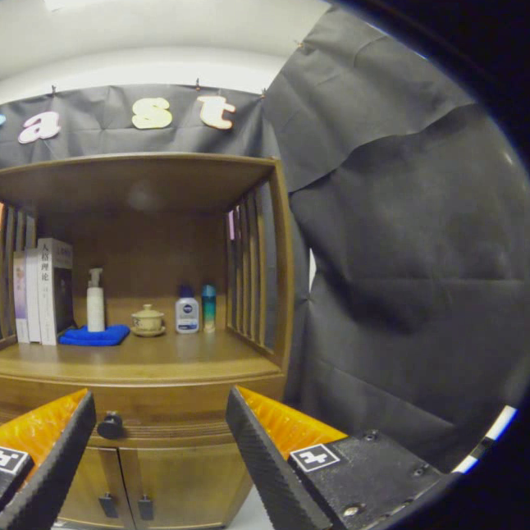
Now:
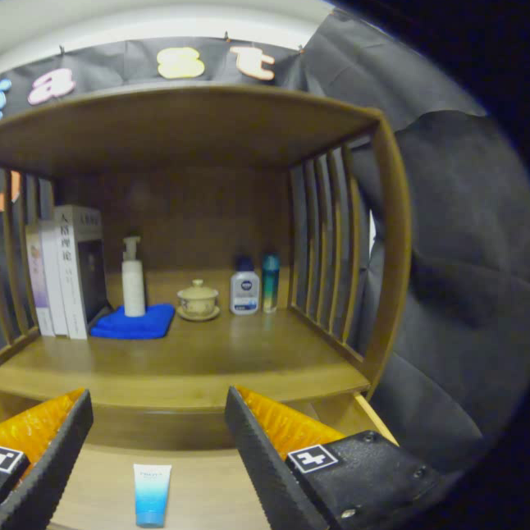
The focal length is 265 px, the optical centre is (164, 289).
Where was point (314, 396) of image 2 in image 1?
[231, 378]
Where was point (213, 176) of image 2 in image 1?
[163, 221]
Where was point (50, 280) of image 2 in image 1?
[29, 296]
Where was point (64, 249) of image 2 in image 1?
[43, 272]
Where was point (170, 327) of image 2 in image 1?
[124, 339]
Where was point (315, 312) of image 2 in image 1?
[248, 332]
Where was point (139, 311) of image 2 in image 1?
[99, 328]
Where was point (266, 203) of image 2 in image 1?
[206, 242]
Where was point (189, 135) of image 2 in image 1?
[142, 189]
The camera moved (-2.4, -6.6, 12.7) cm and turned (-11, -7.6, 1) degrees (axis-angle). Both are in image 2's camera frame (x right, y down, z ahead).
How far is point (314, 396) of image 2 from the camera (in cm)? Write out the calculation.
Same point in image 1: (231, 378)
Lens distortion: too large to triangulate
Depth by eye: about 25.2 cm
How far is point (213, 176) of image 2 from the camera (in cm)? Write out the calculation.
Same point in image 1: (163, 221)
Lens distortion: too large to triangulate
Depth by eye: about 53.2 cm
